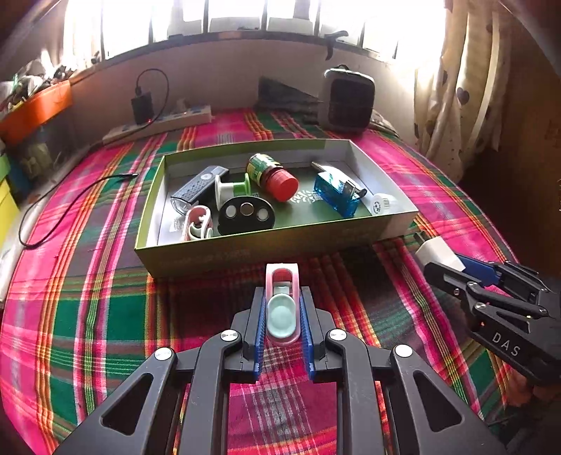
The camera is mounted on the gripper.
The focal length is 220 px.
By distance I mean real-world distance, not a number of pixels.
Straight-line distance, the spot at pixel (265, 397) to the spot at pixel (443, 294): 0.172 metres.
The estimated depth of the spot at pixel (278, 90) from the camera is 0.438 metres.
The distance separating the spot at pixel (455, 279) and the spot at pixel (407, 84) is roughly 0.716 metres.
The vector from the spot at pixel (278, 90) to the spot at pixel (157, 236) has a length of 0.460 metres.
